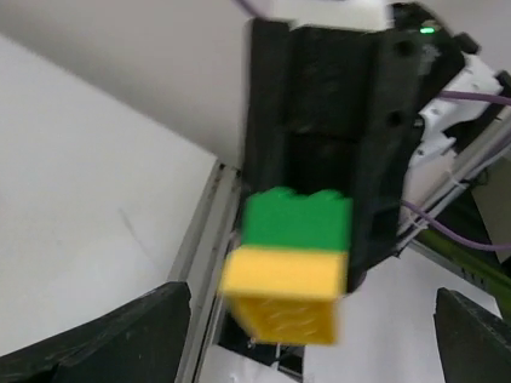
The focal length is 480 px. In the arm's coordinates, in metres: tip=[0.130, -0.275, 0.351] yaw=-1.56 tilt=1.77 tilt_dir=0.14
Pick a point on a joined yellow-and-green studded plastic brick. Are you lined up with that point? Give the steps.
Joined yellow-and-green studded plastic brick: pixel (283, 281)
Going straight down, the gripper lands at: (308, 297)
Offset right in the picture ~ -0.011 m
Offset up in the picture ~ -0.005 m, ignoring height (the point only appears above the landing spot because of the viewpoint)
Picture right, in the arm's axes = (cos(yaw), sin(yaw)) = (cos(-1.56), sin(-1.56)) = (0.011, -1.000)
Picture up, in the arm's axes = (-sin(yaw), cos(yaw)) = (1.000, 0.011)
Move = offset right * picture right + offset up * picture up = -0.011 * (0.011, -1.000) + (-0.005) * (1.000, 0.011) = (-0.005, 0.011) m
New position = tip + move = (0.130, -0.275) + (-0.005, 0.011) = (0.125, -0.264) m
Length of the move = sqrt((-0.005)**2 + 0.011**2) = 0.012 m
Lined up (within 0.02 m)? 0.012 < 0.02, so yes
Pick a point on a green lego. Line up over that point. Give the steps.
Green lego: pixel (281, 218)
Going straight down, the gripper lands at: (308, 297)
Offset right in the picture ~ -0.017 m
Offset up in the picture ~ 0.019 m
Picture right, in the arm's axes = (cos(yaw), sin(yaw)) = (cos(-1.56), sin(-1.56)) = (0.011, -1.000)
Picture up, in the arm's axes = (-sin(yaw), cos(yaw)) = (1.000, 0.011)
Move = offset right * picture right + offset up * picture up = -0.017 * (0.011, -1.000) + 0.019 * (1.000, 0.011) = (0.019, 0.017) m
New position = tip + move = (0.130, -0.275) + (0.019, 0.017) = (0.149, -0.258) m
Length of the move = sqrt(0.019**2 + 0.017**2) = 0.025 m
Lined up before the move (within 0.02 m)? 0.025 >= 0.02, so no
